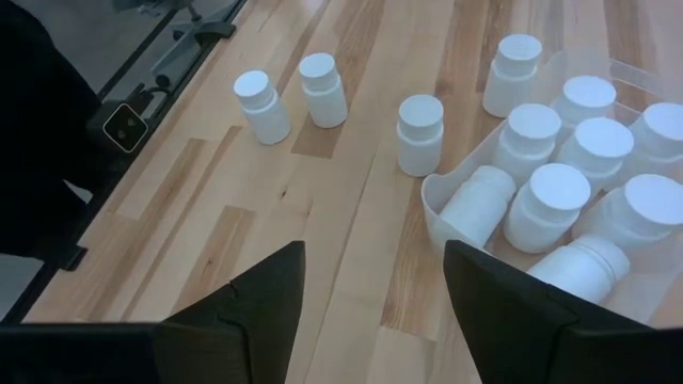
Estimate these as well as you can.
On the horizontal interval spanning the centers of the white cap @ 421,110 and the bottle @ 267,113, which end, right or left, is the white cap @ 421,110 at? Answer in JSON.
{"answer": "right"}
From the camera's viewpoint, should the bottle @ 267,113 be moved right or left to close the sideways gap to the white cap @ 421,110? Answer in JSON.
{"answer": "right"}
